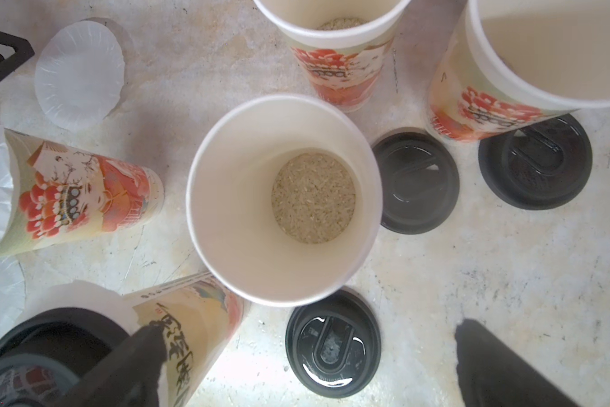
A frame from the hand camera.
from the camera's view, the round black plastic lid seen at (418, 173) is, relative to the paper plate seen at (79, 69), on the right.
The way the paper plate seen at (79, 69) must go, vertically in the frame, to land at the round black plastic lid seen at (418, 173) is down.
